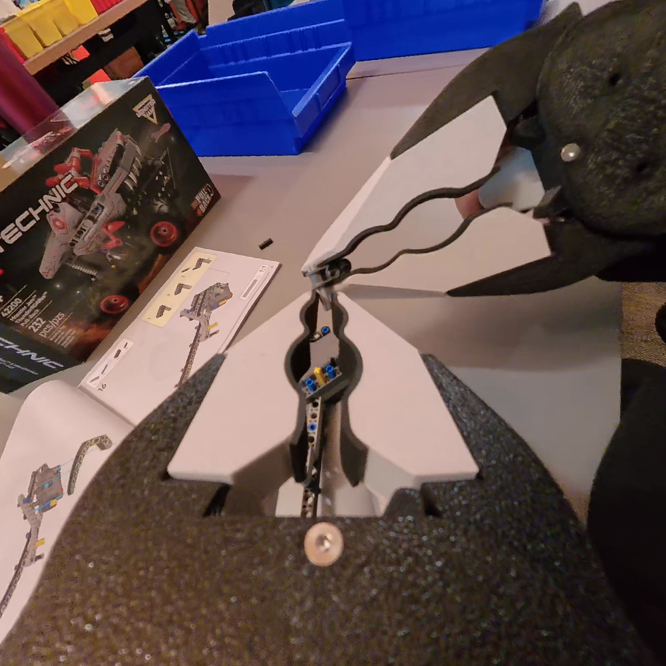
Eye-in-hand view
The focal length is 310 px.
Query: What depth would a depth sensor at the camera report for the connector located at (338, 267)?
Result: 14.9 centimeters
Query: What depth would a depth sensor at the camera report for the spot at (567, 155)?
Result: 11.3 centimeters
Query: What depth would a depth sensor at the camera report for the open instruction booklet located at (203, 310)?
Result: 31.5 centimeters
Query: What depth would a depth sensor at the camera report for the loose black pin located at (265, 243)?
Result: 34.2 centimeters
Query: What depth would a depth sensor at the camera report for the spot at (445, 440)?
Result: 7.2 centimeters
